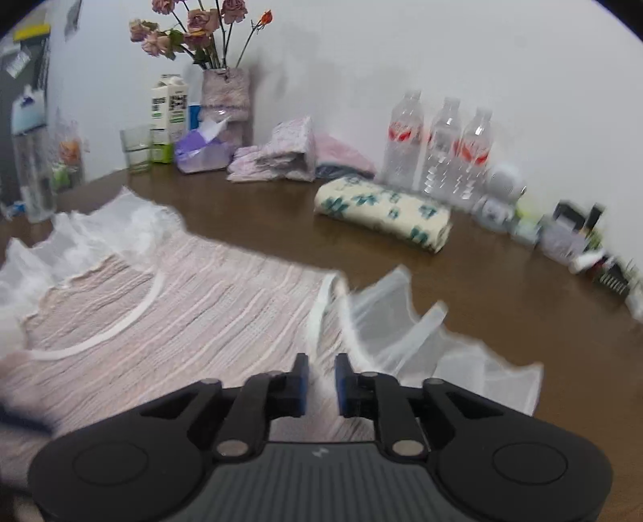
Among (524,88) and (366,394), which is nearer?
(366,394)

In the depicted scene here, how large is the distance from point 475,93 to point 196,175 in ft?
1.969

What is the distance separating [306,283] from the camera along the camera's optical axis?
10.61 inches

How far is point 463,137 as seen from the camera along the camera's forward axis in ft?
1.597

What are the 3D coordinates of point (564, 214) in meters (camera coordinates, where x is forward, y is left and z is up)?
(0.447, -0.496, 0.155)

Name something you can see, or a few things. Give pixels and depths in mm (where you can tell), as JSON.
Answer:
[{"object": "brown table", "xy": [280, 225], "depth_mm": 389}, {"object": "purple tissue box", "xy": [201, 152], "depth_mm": 537}, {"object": "rolled floral cloth", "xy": [381, 212], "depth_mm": 380}, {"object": "milk carton", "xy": [168, 113], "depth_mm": 557}, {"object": "glass", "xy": [136, 149]}, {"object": "flower vase", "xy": [224, 100], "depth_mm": 606}]

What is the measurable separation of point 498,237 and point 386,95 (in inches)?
15.09

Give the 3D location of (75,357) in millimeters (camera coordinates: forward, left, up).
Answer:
(166, 189, -51)

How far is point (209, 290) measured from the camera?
24.9cm

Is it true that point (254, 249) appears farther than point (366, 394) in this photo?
Yes

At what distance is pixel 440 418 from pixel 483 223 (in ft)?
1.873

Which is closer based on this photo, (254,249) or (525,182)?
(254,249)

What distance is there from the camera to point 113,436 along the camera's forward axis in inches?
1.96

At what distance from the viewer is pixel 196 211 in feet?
1.313

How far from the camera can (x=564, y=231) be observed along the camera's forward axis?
17.34 inches

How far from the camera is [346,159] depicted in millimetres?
602

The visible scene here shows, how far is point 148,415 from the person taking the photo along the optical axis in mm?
64

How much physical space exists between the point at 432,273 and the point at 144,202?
1.254 feet
